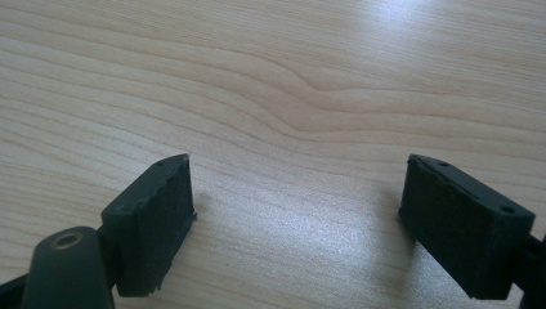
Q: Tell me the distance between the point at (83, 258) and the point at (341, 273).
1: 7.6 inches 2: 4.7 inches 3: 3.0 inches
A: 3
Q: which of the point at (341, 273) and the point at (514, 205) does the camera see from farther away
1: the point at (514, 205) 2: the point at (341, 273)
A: 2
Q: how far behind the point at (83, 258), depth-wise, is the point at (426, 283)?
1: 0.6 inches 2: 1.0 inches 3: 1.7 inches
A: 3
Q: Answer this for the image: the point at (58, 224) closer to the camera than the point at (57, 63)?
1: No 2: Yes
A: 2
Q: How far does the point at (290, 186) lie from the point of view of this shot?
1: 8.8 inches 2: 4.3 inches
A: 2
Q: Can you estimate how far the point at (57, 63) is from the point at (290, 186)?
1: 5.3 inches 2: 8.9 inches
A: 1
